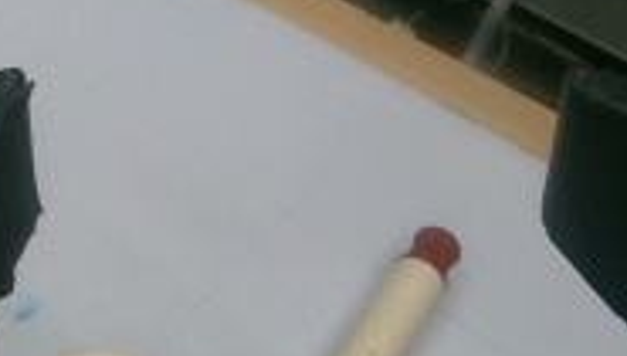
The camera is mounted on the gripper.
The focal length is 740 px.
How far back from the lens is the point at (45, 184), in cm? 31.3 centimeters
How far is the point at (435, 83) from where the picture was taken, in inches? 20.0 inches
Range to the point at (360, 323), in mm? 293 millimeters
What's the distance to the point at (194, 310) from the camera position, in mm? 293 millimeters
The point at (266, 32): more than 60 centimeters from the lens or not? no
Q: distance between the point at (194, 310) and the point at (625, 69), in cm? 165.1 centimeters
